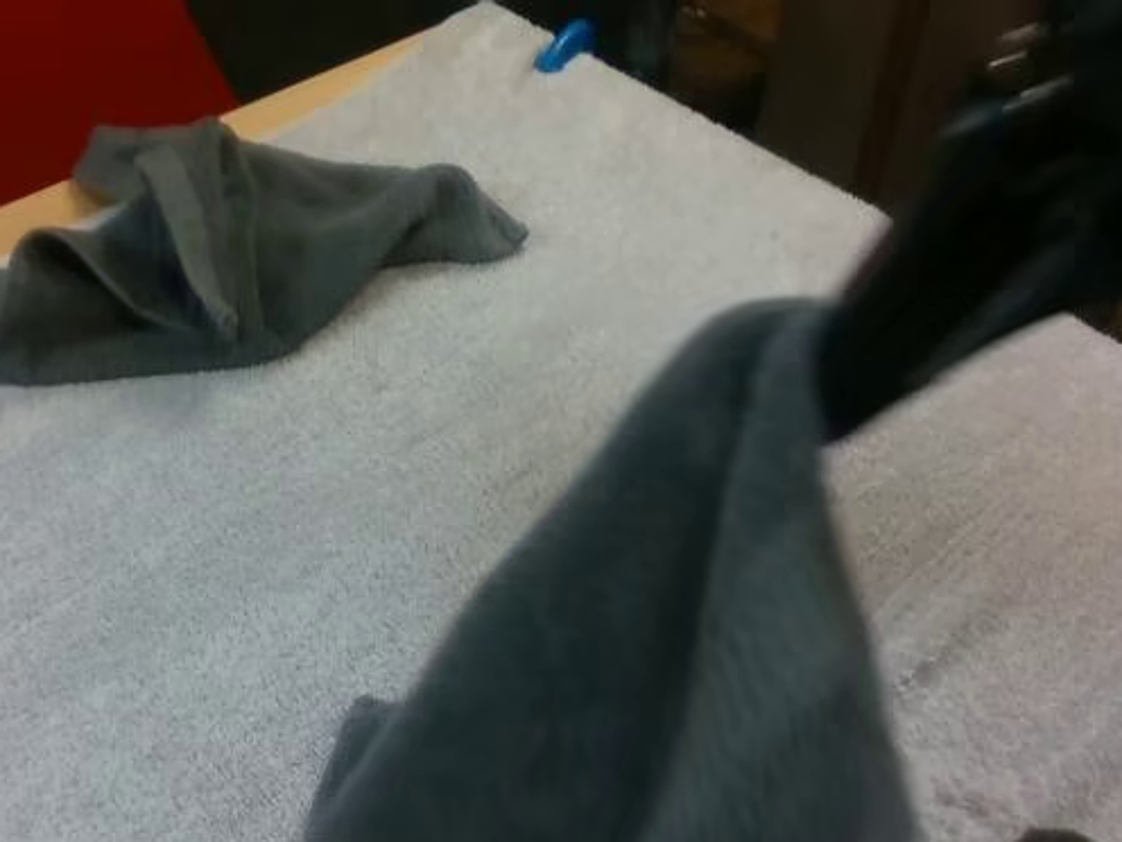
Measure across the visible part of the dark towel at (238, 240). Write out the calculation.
Actual size ≈ 22.2 cm
Edge pixels: (9, 261), (507, 217)
Size in the image = √((507 − 9)² + (261 − 217)²) = 500 px
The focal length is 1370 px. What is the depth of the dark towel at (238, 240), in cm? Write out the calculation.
Depth = focal length × actual size ÷ size in the image = 1370 × 22.2 ÷ 500 = 60.8 cm
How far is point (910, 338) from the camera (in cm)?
30.2
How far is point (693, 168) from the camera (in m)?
0.686
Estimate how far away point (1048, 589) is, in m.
0.513
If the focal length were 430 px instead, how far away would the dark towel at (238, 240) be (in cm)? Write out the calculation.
Depth = focal length × actual size ÷ size in the image = 430 × 22.2 ÷ 500 = 19.1 cm
